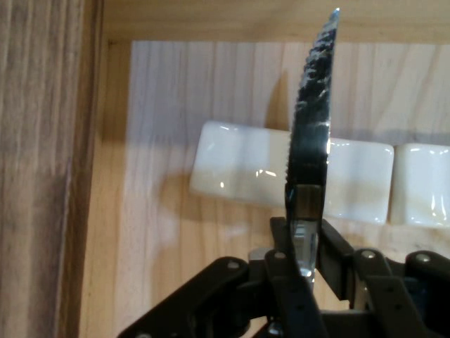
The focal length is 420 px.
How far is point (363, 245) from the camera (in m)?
0.236
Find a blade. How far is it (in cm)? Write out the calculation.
Location: (310, 135)
Opposite edges: (291, 142), (329, 145)
Size in pixels = √((329 − 291)² + (145 − 142)²) = 38 px
Actual size ≈ 1.3 cm
Distance = focal length × actual size / size in pixels = 420 × 1.3 / 38 = 14.4 cm
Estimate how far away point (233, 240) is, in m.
0.248
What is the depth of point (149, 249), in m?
0.255
